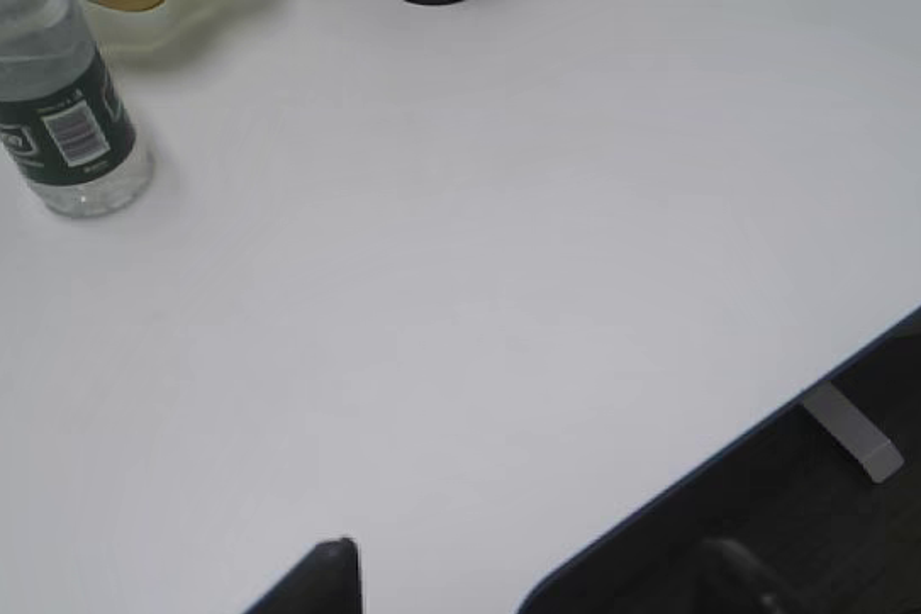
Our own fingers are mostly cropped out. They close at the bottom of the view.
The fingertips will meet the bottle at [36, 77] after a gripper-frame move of 19.7 cm left, 6.5 cm up and 26.6 cm forward.
